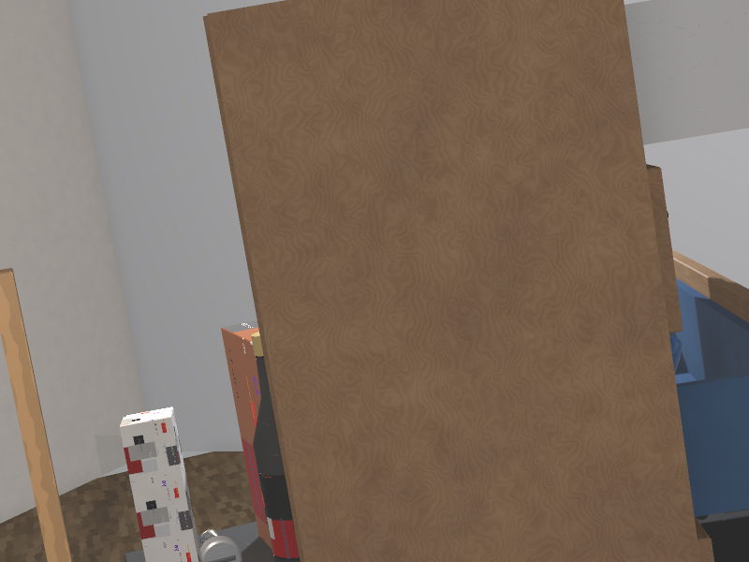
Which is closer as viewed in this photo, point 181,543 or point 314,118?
point 314,118

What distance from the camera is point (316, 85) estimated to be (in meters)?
0.719

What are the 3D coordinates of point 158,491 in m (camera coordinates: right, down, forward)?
(-0.182, 0.177, 1.064)

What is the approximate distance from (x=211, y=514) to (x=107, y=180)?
1.729m

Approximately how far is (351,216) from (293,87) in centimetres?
8.1

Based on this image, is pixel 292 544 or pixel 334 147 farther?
pixel 292 544

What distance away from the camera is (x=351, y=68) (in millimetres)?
717

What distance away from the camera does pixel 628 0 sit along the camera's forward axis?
4281 millimetres

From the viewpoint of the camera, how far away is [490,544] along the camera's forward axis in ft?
2.469

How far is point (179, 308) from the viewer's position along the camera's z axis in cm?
556.7

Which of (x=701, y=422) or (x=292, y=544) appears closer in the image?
(x=701, y=422)

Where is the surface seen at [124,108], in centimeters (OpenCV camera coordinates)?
(-108.6, -75.2, 550.2)

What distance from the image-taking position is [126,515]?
4.846m

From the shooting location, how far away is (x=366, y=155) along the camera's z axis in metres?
0.724

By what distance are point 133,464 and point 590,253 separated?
494 mm

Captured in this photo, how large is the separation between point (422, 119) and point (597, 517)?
256 millimetres

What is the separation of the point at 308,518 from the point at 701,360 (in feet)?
1.435

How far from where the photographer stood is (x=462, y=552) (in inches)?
29.67

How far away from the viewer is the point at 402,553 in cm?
75.5

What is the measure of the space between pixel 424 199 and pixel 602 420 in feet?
0.545

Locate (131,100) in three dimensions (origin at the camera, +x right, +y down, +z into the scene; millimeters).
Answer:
(-1052, -780, 5475)
